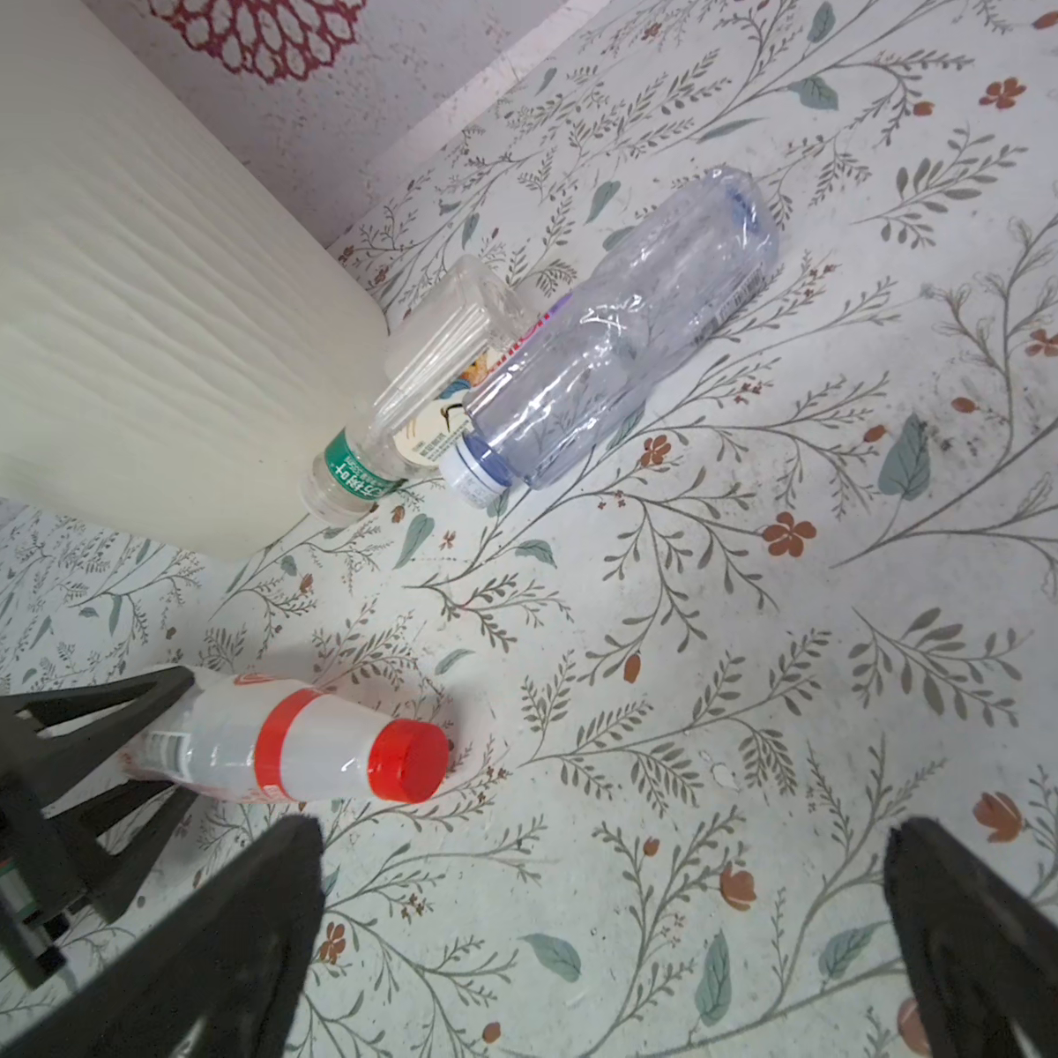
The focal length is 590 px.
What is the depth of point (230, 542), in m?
0.391
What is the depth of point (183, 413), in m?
0.314
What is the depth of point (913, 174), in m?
0.266
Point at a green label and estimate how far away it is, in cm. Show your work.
Position in the image: (353, 475)
Endpoints: (328, 446), (385, 494)
Apparent size = sqrt((385 - 328)^2 + (494 - 446)^2) = 75 px
Physical size ≈ 3.9 cm
Depth = focal length * physical size / apparent size = 590 * 3.9 / 75 = 30.7 cm
